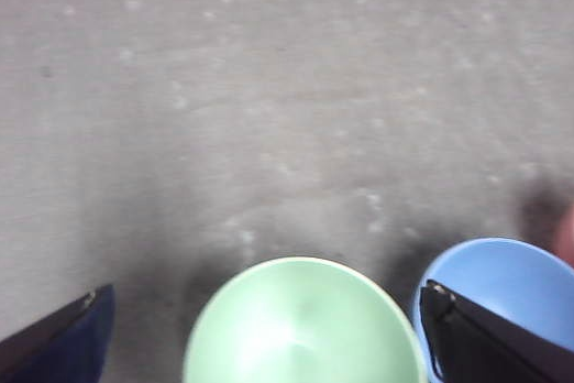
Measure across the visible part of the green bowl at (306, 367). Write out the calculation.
Physical size: about 14.9 cm
Opposite edges: (185, 359), (421, 359)
Size in the image = 421 - 185 = 236 px
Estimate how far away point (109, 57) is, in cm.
50.9
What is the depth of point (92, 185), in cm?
43.6
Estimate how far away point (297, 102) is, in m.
0.51
